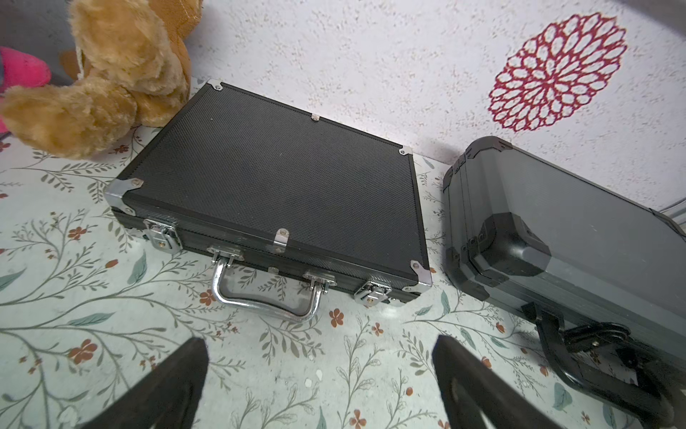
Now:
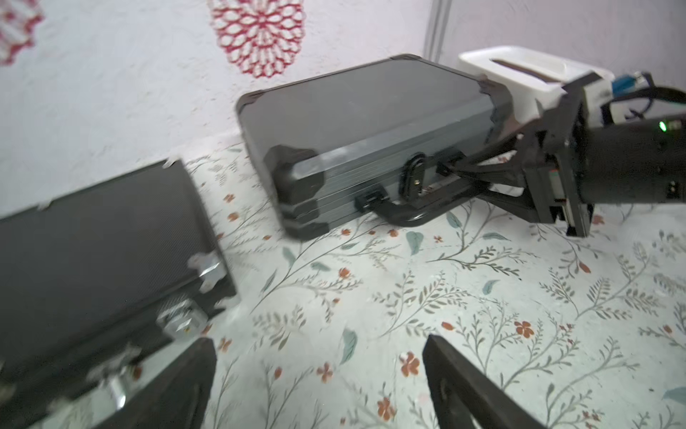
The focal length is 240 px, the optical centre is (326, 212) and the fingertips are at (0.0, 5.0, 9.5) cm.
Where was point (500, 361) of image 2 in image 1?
out of view
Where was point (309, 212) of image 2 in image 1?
[491, 279]
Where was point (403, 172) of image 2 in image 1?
[592, 325]
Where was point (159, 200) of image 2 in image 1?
[390, 181]
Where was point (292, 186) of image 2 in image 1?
[510, 257]
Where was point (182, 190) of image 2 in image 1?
[409, 186]
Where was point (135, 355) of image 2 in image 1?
[333, 285]
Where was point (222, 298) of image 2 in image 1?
[397, 298]
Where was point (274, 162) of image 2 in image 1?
[510, 227]
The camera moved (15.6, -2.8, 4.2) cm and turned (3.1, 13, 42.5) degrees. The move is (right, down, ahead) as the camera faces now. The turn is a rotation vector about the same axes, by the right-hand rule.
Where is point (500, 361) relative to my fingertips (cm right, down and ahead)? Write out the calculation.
Same point in image 1: out of view, so can't triangulate
Depth ≈ 18.3 cm
Right of the camera ≈ 13.4 cm
Down from the camera ≈ 10.7 cm
From the fingertips = (right, down, depth) - fingertips = (13.4, 10.7, 18.3) - (0.0, 5.0, 9.5) = (13.4, 5.7, 8.8) cm
Between the fingers? no
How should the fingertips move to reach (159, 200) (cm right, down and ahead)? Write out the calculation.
Same point in image 1: (390, 181)
Lens distortion: small
Without the rotation = (390, 181) rotated by (-3.1, -13, -42.5) degrees = (307, 179)
Shift in x = 307 - 159 = 148 px
Pixels from centre = 307 - 326 = -19 px
Depth = (focal length × move right - pixels from centre × move ahead) / shift = (240 × 15.6 - (-19) × 4.2) / 148 = (3744 - (-79.8)) / 148 = 3823.8 / 148 = 25.8 cm
Right of the camera = (x - centre x) × depth / focal length = (159 - 326) × 25.8 / 240 = -18.0 cm
Down from the camera = (y - centre y) × depth / focal length = (200 - 212) × 25.8 / 240 = -1.3 cm
From the fingertips = (right, down, depth) - fingertips = (-18.0, -1.3, 25.8) - (0.0, 5.0, 9.5) = (-18.0, -6.3, 16.3) cm
Between the fingers? no
